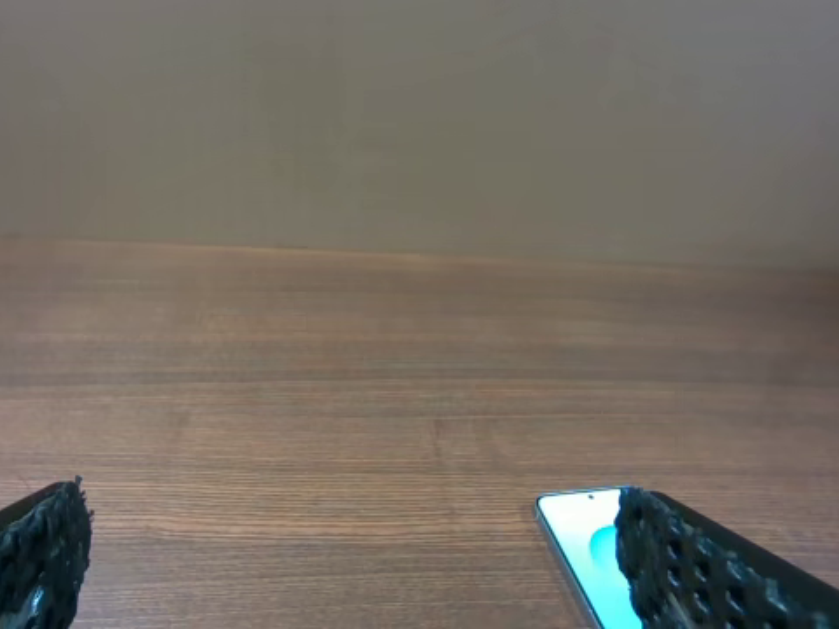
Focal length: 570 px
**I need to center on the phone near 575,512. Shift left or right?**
right

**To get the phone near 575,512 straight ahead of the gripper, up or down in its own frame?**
down

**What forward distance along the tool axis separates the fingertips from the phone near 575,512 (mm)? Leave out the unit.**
162

